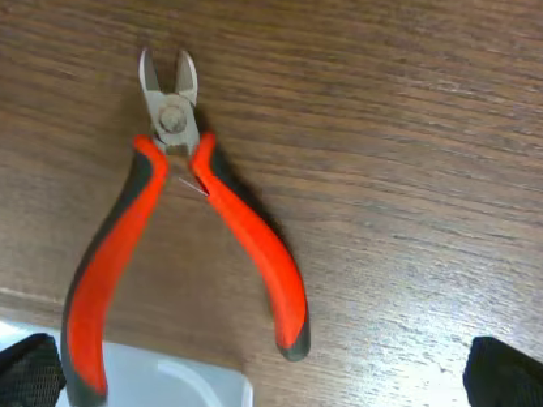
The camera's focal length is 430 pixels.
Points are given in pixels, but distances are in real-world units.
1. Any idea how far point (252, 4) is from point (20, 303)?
5.6 in.
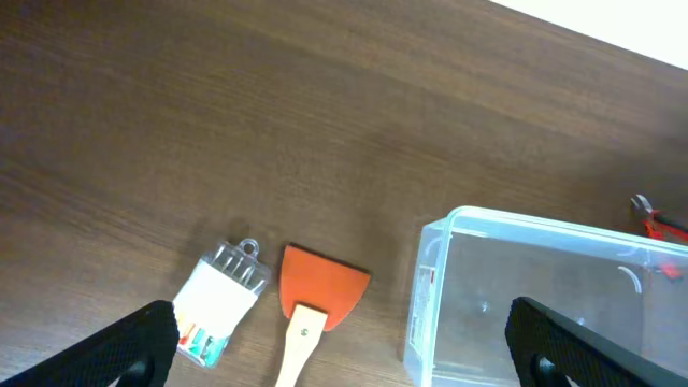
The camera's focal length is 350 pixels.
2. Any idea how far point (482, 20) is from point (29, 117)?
21.3 in.
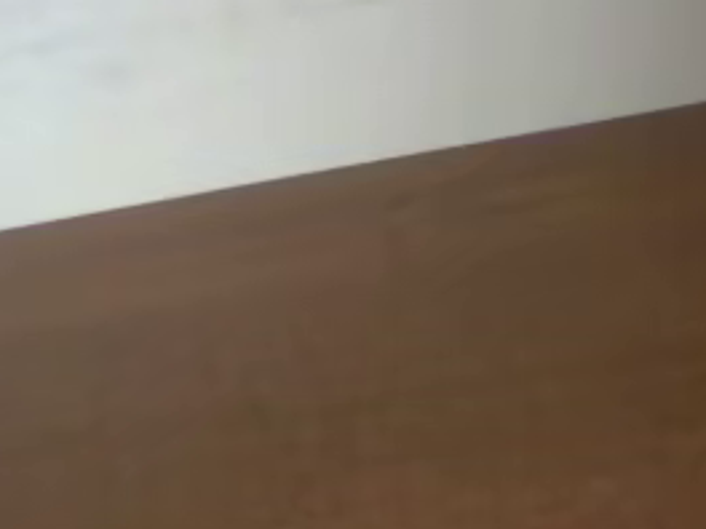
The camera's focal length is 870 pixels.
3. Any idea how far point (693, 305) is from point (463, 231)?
5.3 in.
